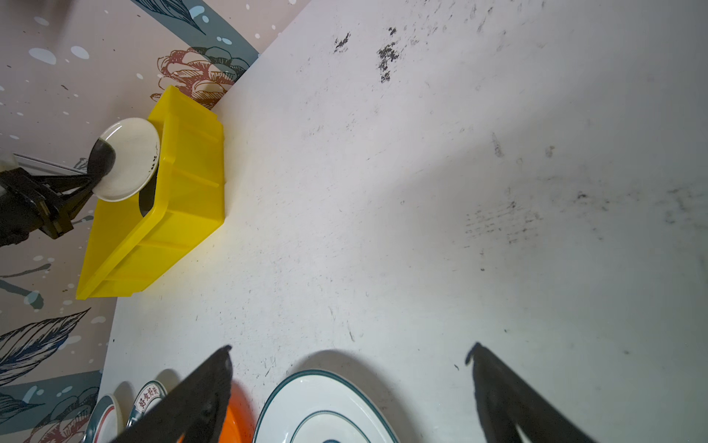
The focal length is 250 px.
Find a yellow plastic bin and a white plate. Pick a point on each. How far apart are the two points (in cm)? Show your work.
Yellow plastic bin: pixel (136, 245), depth ≈ 38.3 cm
White plate: pixel (315, 409), depth ≈ 22.2 cm
Difference in the image plane ≈ 32.5 cm
Depth difference = 38.3 - 22.2 = 16.1 cm
Total distance = sqrt(difference in the image plane^2 + depth difference^2) = sqrt(32.5^2 + 16.1^2) = 36.3 cm
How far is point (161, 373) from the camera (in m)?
0.416
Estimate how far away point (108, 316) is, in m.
0.665
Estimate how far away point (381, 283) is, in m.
0.220
